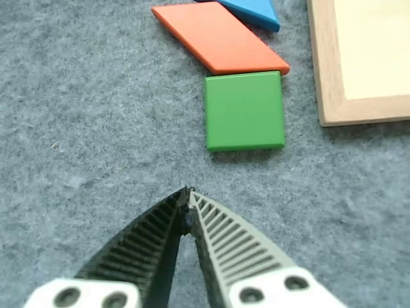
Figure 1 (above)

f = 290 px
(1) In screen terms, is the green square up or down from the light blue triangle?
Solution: down
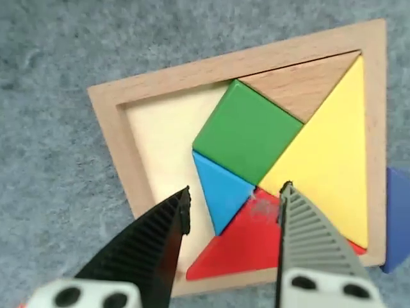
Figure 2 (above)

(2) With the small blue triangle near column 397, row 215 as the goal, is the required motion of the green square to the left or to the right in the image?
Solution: right
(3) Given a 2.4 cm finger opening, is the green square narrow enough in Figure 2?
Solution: no
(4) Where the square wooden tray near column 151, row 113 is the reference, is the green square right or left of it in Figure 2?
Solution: right
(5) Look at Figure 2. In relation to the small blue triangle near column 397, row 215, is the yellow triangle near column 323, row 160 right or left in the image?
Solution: left
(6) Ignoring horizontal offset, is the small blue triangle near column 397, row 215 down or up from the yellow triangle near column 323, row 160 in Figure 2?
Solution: down
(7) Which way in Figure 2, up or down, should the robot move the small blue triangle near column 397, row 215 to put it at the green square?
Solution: up
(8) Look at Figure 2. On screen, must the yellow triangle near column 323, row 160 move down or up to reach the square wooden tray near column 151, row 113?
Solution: up
